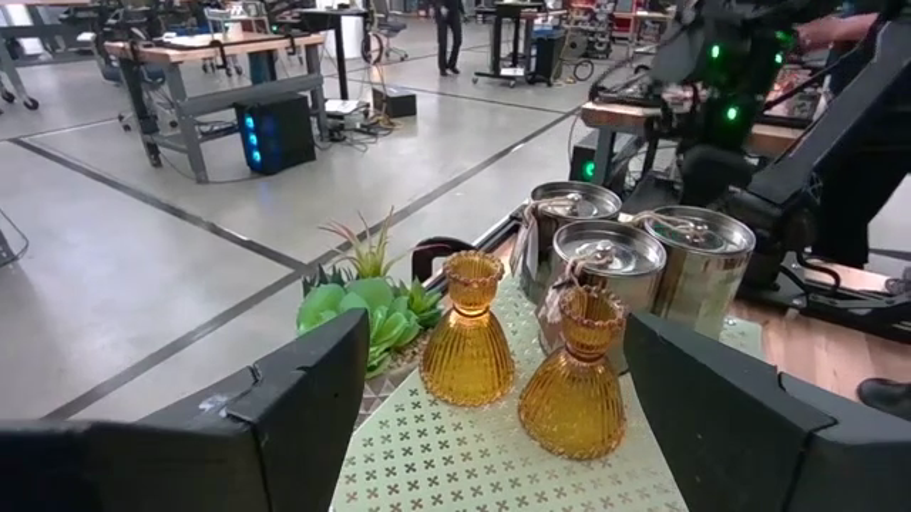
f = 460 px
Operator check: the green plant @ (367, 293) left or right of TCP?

Measured against the claw, the green plant @ (367, 293) lies left.

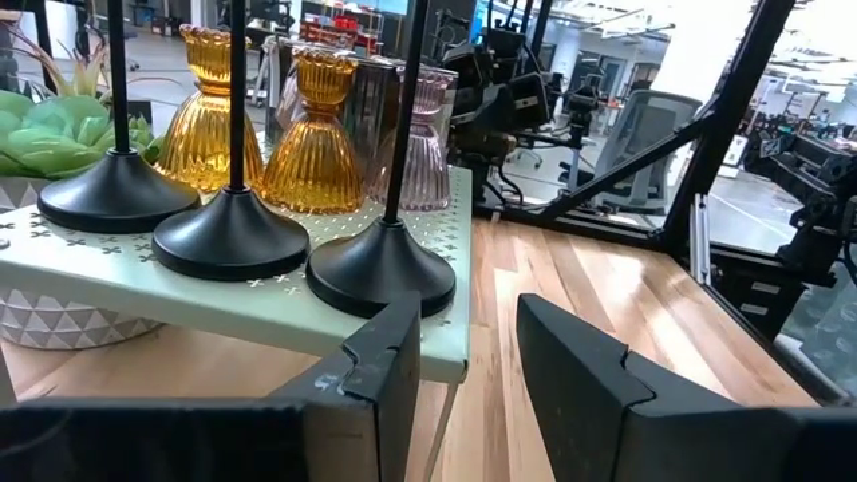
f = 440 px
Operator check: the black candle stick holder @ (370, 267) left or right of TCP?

Measured against the claw, the black candle stick holder @ (370, 267) lies left.

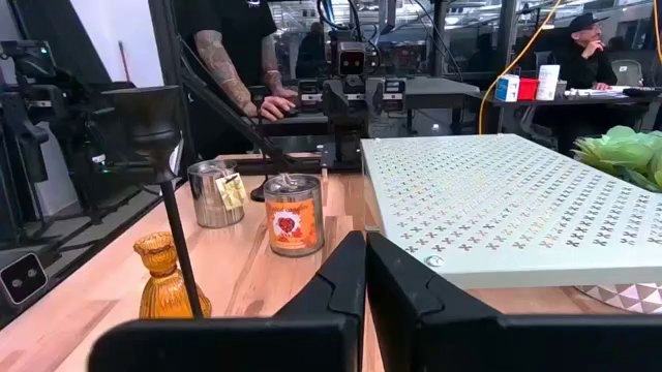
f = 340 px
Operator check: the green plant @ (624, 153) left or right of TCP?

Measured against the claw, the green plant @ (624, 153) lies right.

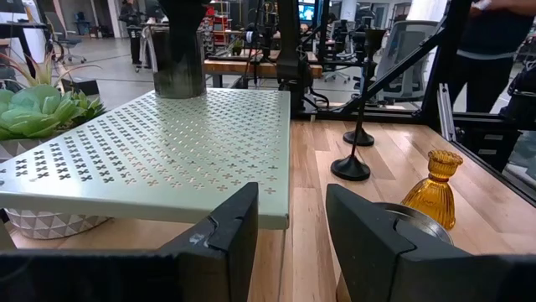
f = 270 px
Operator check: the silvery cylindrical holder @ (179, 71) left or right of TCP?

Measured against the claw, the silvery cylindrical holder @ (179, 71) lies left.

